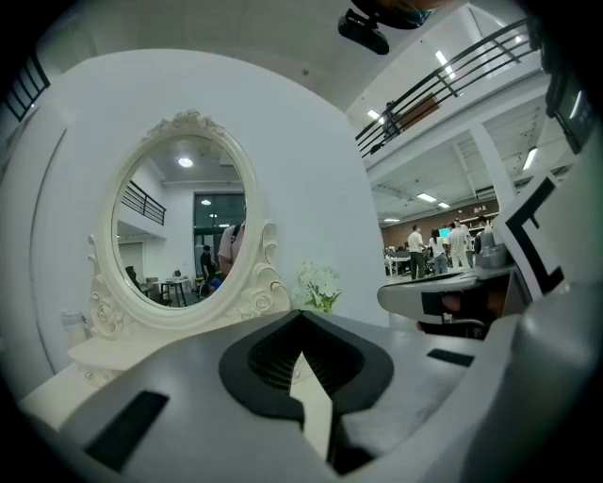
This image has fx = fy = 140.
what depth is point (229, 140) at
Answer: 380 mm.
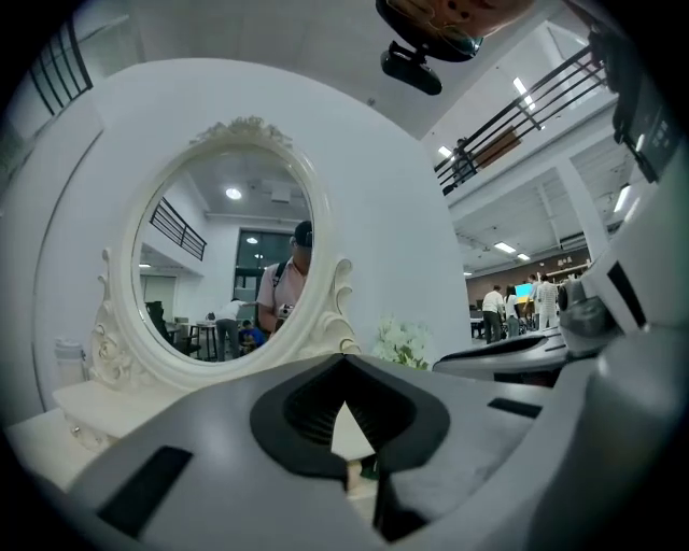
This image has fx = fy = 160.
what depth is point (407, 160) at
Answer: 659 mm.
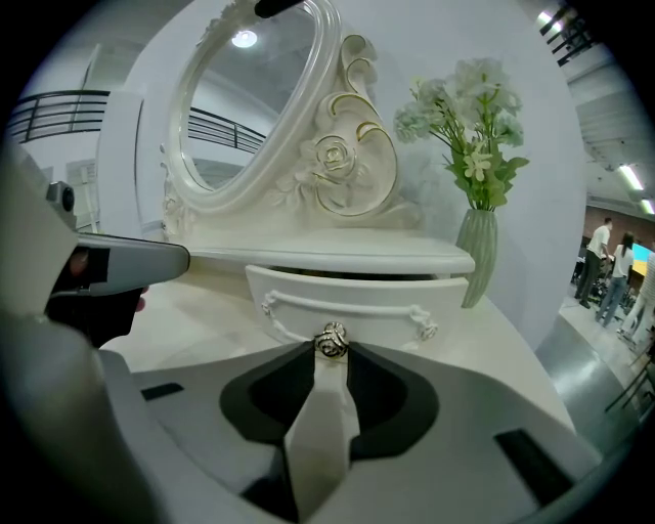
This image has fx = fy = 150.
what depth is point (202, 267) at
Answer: 328 mm.
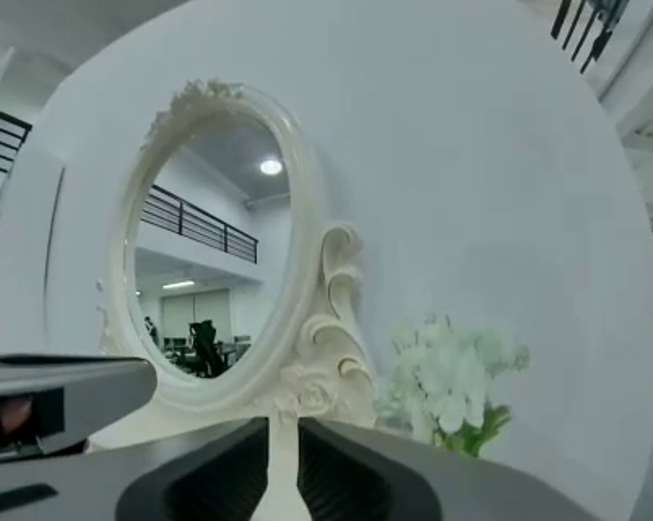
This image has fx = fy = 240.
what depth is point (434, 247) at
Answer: 333 mm.
